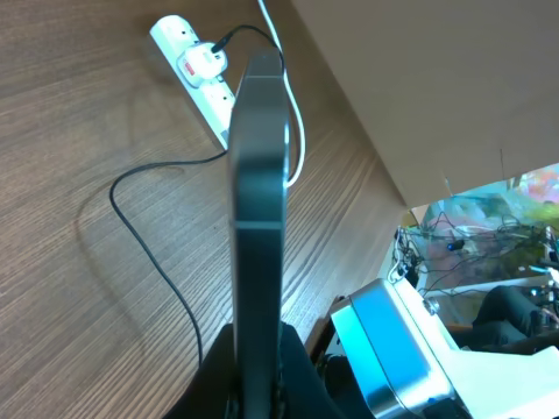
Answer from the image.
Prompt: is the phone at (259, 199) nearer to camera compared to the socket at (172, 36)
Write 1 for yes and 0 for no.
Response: 1

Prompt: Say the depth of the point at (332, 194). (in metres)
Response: around 0.732 m

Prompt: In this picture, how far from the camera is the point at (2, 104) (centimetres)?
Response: around 36.1 cm

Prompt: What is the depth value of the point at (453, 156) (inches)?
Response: around 33.0 in

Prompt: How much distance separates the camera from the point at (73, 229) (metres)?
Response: around 0.379 m

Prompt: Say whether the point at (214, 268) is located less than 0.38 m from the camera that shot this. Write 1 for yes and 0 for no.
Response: 0

